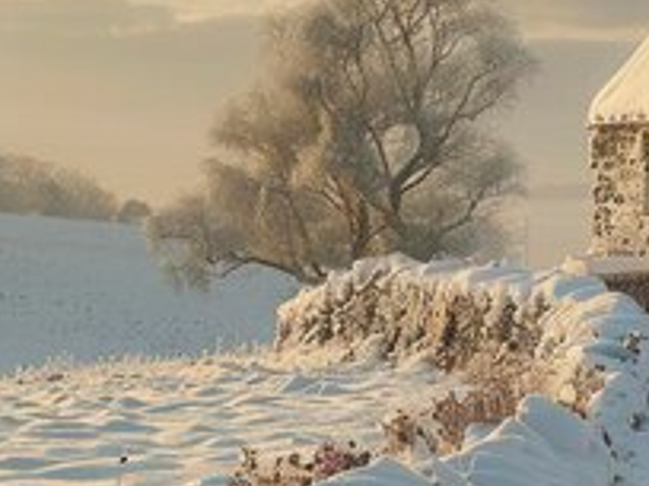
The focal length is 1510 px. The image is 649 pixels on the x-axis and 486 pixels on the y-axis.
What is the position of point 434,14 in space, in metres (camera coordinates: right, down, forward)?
(2.47, -5.16, 34.25)

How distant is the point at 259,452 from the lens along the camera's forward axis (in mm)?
11865

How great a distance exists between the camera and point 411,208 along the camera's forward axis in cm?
3596

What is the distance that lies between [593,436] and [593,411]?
1.45 m

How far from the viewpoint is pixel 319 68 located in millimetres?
34362

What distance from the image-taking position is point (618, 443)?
10589 mm

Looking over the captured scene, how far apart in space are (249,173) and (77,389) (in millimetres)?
19263

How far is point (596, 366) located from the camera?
1214 cm

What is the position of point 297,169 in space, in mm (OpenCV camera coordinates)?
(-572, -1642, 34662)

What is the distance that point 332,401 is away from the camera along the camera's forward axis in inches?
600

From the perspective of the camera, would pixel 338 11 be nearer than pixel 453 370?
No

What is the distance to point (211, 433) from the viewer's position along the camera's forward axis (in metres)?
13.3

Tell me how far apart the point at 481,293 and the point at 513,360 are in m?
3.15

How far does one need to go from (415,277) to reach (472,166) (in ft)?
51.6

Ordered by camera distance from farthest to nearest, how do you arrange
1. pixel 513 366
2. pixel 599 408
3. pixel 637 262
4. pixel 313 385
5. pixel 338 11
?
pixel 338 11 > pixel 637 262 > pixel 313 385 > pixel 513 366 > pixel 599 408

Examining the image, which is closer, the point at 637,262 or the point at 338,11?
the point at 637,262

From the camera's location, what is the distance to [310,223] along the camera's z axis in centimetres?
3642

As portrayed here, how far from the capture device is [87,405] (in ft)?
50.3

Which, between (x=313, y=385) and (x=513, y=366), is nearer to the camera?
(x=513, y=366)

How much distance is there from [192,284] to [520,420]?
1119 inches

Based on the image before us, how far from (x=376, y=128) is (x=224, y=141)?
148 inches

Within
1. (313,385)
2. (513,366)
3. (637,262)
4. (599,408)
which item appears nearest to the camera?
(599,408)

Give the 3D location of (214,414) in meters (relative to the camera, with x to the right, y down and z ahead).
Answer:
(-1.01, 1.62, 14.52)
